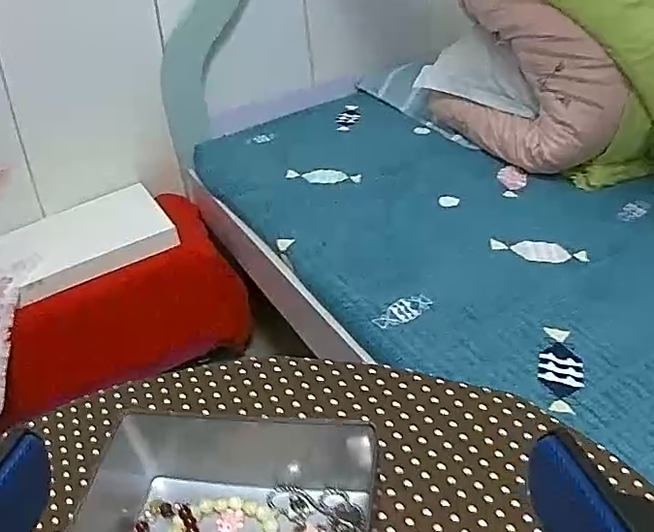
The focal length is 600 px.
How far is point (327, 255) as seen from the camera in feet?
3.438

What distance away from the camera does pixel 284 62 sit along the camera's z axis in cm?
152.6

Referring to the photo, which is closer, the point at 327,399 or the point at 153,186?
the point at 327,399

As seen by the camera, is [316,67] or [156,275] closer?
[156,275]

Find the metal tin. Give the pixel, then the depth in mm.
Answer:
(132, 460), 318 mm

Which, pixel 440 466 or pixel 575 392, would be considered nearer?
pixel 440 466

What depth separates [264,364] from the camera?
0.431m

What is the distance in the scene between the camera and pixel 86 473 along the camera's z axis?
14.18 inches

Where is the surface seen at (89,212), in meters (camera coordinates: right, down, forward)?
(-0.576, -0.131, 1.375)

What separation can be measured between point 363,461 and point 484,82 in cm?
115.7

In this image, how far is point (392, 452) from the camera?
357 millimetres

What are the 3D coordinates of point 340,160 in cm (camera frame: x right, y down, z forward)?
(3.2, -23.9, 134.8)

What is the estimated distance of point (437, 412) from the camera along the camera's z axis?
37.9 cm

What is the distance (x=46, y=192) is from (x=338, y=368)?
1205 mm

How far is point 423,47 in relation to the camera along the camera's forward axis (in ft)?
5.618

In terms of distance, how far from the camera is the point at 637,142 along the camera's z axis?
42.92 inches

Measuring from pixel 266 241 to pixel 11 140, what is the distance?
0.694 m

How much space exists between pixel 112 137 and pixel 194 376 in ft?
3.709
